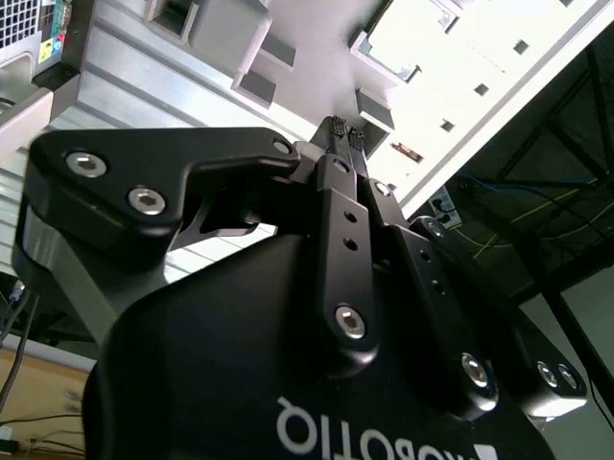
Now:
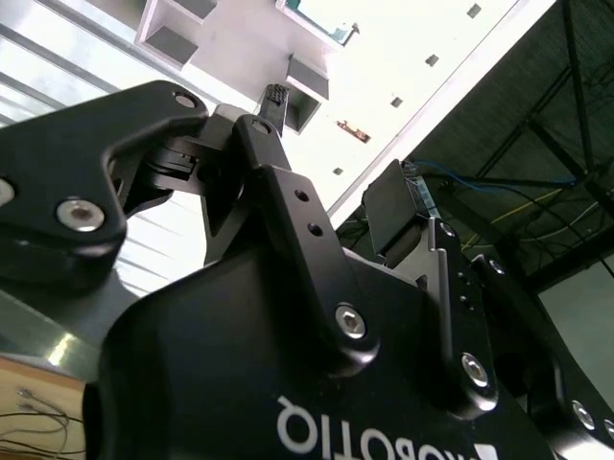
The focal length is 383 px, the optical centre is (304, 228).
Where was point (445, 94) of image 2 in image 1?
[492, 119]
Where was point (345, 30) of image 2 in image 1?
[410, 69]
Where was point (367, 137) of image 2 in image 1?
[420, 157]
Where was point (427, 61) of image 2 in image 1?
[476, 90]
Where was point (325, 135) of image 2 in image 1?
[380, 155]
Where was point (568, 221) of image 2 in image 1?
[588, 219]
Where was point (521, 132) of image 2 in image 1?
[540, 134]
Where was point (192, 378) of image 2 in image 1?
on the gripper
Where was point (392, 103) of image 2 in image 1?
[443, 127]
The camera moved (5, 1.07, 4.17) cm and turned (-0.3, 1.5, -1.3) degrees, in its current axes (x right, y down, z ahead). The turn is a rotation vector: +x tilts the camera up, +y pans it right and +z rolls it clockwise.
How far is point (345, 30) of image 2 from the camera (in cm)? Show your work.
Same point in image 1: (410, 69)
Lens distortion: small
Without the rotation = (410, 69) rotated by (0.3, -1.5, 1.3) degrees = (403, 70)
Disparity in x = 403 - 345 = 58 px
Pixels from centre = 403 - 304 = 99 px
Depth = (focal length · move right - pixels from centre · move ahead) / disparity = (383 · 5 - 99 · 4.17) / 58 = (1915 - 412.83) / 58 = 1502.17 / 58 = 25.9 cm
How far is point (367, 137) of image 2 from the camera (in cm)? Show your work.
Same point in image 1: (420, 157)
Lens distortion: small
Without the rotation = (420, 157) rotated by (0.3, -1.5, 1.3) degrees = (411, 158)
Disparity in x = 411 - 367 = 44 px
Pixels from centre = 411 - 304 = 107 px
Depth = (focal length · move right - pixels from centre · move ahead) / disparity = (383 · 5 - 107 · 4.17) / 44 = (1915 - 446.19) / 44 = 1468.81 / 44 = 33.4 cm
